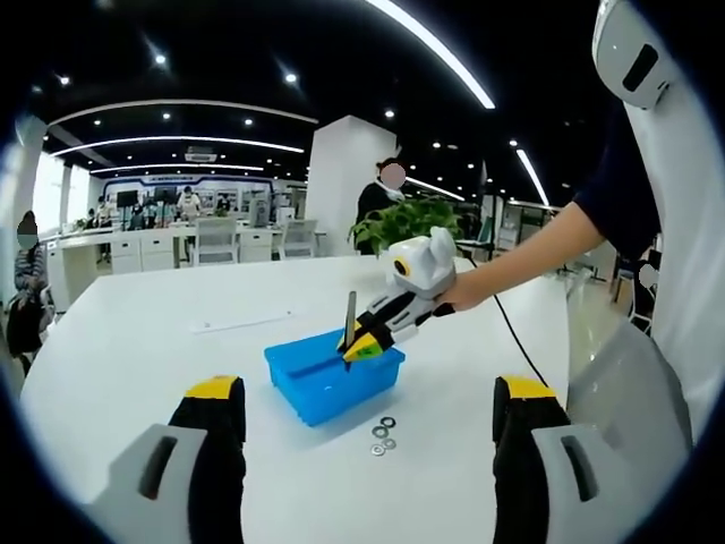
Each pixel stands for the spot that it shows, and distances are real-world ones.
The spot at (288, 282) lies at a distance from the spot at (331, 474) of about 673 mm.
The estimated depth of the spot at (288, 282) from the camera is 780 mm.
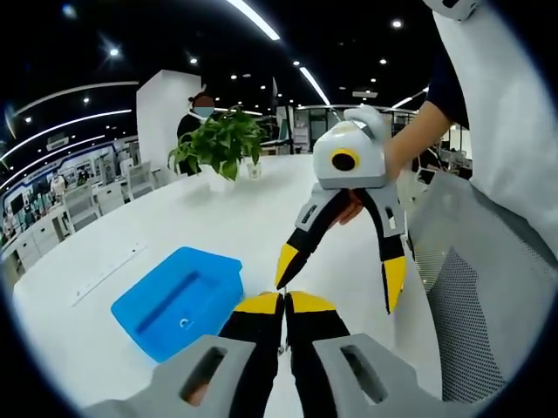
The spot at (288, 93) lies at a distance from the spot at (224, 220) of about 5280 mm.
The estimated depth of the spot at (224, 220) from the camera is 470 mm.
